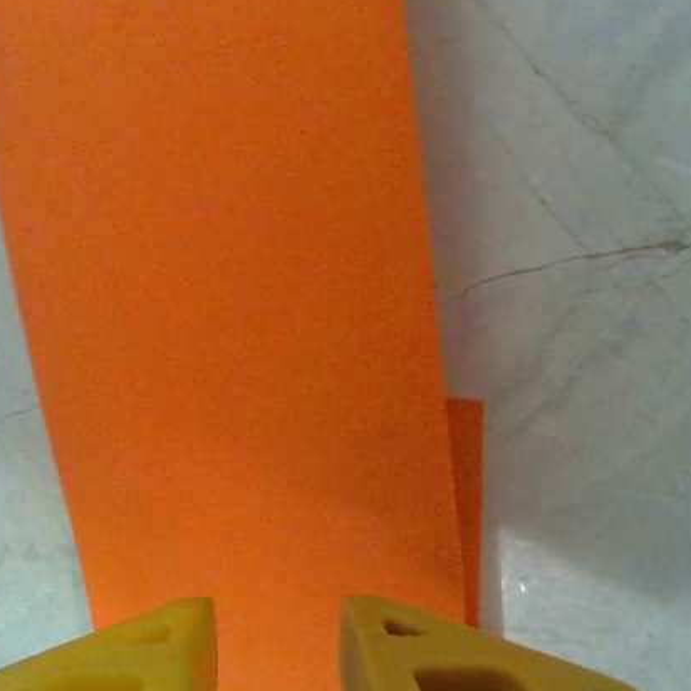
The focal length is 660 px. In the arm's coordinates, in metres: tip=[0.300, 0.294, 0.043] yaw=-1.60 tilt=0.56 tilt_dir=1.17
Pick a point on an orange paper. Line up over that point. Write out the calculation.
Orange paper: pixel (203, 146)
Spot straight below the gripper: (356, 545)
Offset right in the image: about -0.029 m
Offset up in the image: about 0.067 m
Image right, in the arm's axes = (cos(yaw), sin(yaw)) = (cos(-1.60), sin(-1.60)) = (-0.029, -1.000)
Image up, in the arm's axes = (-sin(yaw), cos(yaw)) = (1.000, -0.029)
Move = offset right * image right + offset up * image up = -0.029 * (-0.029, -1.000) + 0.067 * (1.000, -0.029) = (0.068, 0.027) m
Goal = tip + move = (0.300, 0.294) + (0.068, 0.027) = (0.368, 0.321) m
Length of the move = sqrt(0.068^2 + 0.027^2) = 0.073 m
Lined up already (within 0.02 m)? 0.073 >= 0.02, so no
